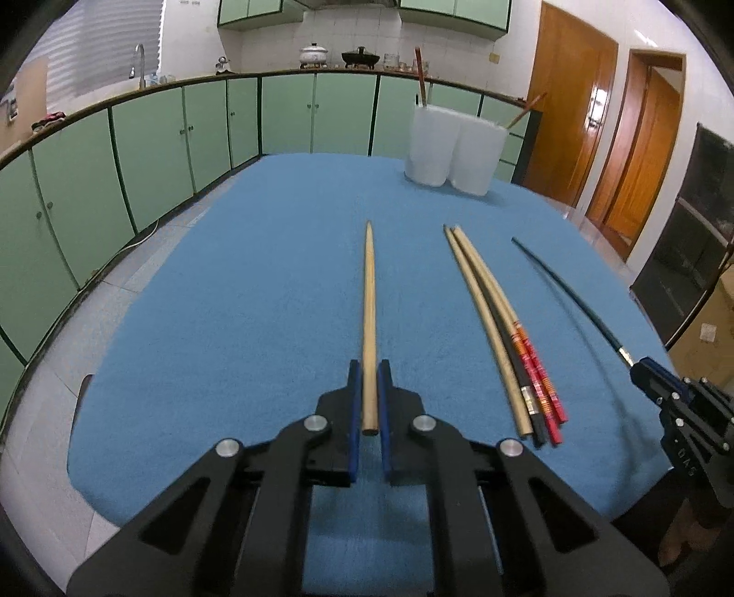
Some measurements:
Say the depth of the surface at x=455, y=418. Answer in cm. 14.5 cm
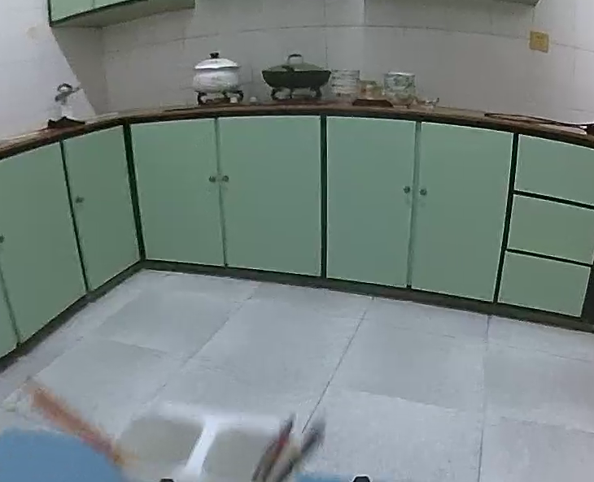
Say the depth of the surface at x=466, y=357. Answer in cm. 164.2 cm
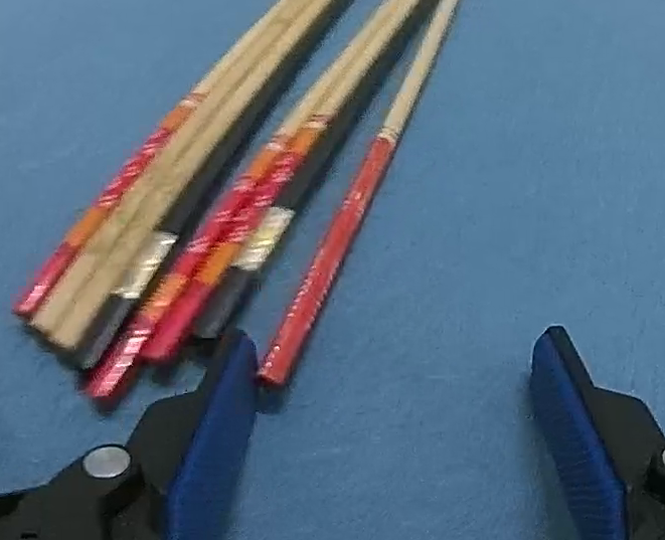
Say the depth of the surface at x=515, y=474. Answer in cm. 11.4 cm
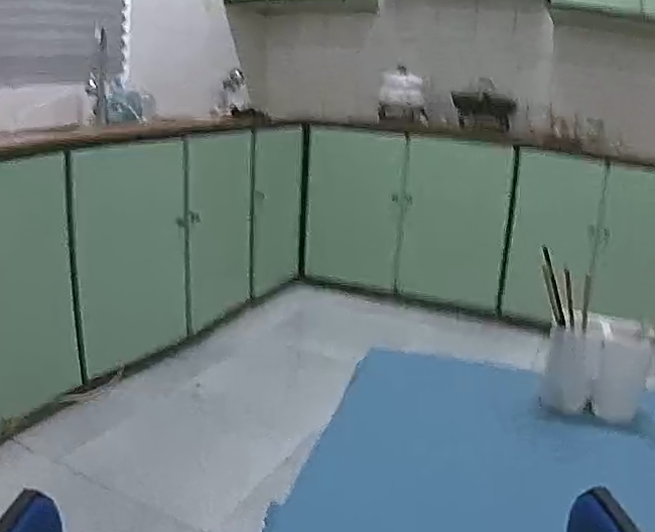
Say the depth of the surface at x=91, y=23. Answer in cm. 218.0 cm
